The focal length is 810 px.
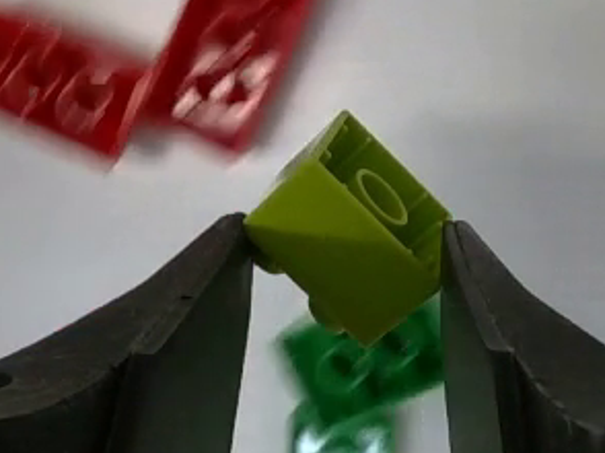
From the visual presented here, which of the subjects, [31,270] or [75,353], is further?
[31,270]

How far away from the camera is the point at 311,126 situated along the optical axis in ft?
0.800

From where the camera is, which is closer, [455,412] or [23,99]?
[455,412]

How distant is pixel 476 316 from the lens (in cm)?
9.6

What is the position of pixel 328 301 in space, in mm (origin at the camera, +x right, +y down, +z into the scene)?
(5, 13, 151)

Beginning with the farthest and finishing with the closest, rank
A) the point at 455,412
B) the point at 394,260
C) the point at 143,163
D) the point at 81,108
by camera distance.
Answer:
1. the point at 143,163
2. the point at 81,108
3. the point at 394,260
4. the point at 455,412

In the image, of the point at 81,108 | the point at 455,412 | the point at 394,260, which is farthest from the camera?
the point at 81,108

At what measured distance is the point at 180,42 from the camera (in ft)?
0.735

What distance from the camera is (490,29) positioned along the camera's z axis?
0.230 metres

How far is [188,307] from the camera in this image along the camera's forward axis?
101mm

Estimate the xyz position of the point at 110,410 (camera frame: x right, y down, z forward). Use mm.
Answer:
(-16, 16, 73)

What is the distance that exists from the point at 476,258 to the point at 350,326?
0.132 ft

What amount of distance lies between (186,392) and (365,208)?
0.186ft

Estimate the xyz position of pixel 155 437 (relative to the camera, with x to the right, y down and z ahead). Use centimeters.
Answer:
(-1.5, 2.1, 8.6)

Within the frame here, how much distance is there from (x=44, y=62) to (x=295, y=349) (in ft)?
0.354

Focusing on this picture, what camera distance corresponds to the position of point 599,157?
9.12 inches

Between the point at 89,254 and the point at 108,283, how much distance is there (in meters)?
0.011

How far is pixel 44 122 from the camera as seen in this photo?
23.5 cm

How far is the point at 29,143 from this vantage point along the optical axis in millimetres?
259

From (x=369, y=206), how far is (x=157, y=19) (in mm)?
127

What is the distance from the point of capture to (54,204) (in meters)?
0.261

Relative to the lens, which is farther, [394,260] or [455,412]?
[394,260]
